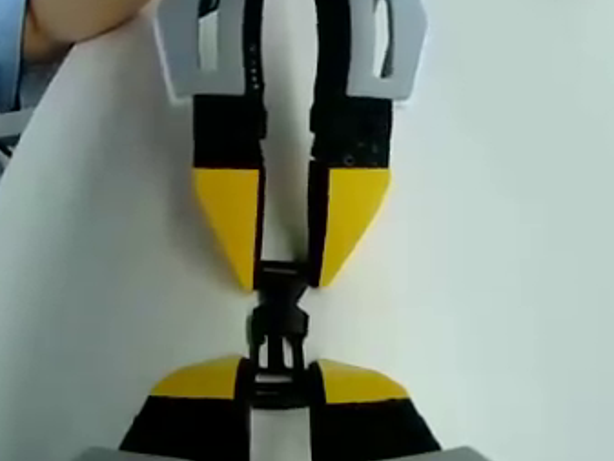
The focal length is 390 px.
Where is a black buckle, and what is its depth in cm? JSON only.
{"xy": [276, 325], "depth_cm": 13.2}
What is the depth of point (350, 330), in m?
0.14
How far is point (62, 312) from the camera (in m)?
0.14
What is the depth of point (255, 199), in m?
0.13
